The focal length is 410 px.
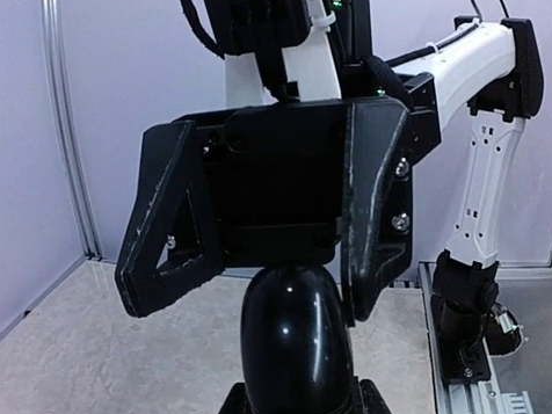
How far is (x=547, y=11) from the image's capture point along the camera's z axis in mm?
527

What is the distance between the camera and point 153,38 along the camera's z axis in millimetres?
698

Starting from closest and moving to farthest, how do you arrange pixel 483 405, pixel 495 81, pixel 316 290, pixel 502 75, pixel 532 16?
pixel 316 290 → pixel 502 75 → pixel 495 81 → pixel 483 405 → pixel 532 16

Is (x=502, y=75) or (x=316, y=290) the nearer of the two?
(x=316, y=290)

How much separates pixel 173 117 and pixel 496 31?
58.5 centimetres

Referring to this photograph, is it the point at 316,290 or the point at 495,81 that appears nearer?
the point at 316,290

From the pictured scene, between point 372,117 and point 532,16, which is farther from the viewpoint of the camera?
point 532,16

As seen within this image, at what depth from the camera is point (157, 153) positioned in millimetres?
140

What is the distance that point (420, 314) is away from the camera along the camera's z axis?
628 millimetres

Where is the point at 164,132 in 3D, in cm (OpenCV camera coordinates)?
(-4.3, -2.8, 15.0)

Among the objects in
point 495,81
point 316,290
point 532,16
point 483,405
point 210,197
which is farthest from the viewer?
point 532,16

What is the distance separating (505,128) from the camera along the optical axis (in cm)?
41.3

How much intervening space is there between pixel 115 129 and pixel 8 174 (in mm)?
240

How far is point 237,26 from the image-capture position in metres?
0.138

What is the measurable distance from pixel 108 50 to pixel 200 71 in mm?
205

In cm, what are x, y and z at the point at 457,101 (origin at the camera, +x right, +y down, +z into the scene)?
(15.4, -8.9, 31.7)

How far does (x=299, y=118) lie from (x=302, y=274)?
9.0 centimetres

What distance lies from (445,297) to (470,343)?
9.0cm

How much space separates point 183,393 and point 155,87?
54.0 cm

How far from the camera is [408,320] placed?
24.40 inches

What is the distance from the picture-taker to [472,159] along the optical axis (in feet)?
1.492

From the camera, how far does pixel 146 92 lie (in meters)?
0.744

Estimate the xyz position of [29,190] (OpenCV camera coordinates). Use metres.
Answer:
(-0.497, -0.029, 0.725)
